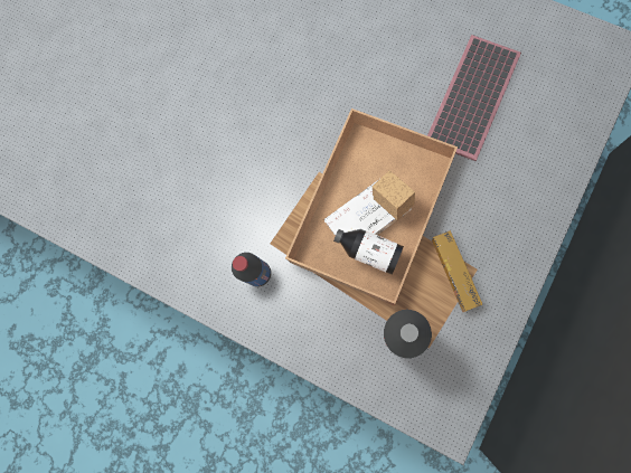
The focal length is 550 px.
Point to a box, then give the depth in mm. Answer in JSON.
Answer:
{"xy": [393, 195], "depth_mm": 1172}

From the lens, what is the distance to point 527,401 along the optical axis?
4.920 ft

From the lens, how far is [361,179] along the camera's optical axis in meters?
1.307

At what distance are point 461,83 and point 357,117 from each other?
0.887 feet

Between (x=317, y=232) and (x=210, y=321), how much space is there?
32.0 centimetres

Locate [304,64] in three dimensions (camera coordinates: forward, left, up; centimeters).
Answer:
(138.5, 2.5, 43.7)

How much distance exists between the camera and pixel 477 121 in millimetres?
1284

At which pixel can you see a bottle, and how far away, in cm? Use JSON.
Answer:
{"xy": [407, 333], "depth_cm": 92.7}

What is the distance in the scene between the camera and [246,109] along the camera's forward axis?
4.532 ft

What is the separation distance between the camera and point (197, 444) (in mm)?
1897

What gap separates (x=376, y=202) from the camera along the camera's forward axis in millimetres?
1253

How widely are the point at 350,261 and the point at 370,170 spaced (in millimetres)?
224

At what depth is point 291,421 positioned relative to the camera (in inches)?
73.71

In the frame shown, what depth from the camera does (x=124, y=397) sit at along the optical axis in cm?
195.8

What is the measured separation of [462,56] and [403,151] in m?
0.283

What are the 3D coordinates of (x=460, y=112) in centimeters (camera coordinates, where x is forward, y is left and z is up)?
(129.3, -34.9, 29.9)
